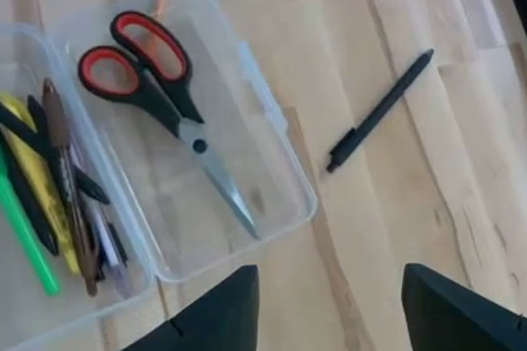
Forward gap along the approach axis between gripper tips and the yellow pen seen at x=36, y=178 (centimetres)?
Approximately 17.2 centimetres
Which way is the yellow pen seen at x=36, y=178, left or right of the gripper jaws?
Left
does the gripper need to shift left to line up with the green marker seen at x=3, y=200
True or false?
True
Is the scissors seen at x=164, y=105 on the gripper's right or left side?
Left
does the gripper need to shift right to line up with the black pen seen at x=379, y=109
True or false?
True
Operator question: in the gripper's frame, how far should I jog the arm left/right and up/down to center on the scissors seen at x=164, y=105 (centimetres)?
Left by 11.2 centimetres and up by 2.3 centimetres
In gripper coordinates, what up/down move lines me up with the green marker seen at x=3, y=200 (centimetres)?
Down by 3.0 centimetres
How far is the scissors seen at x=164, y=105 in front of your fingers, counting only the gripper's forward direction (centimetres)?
Approximately 22.7 centimetres
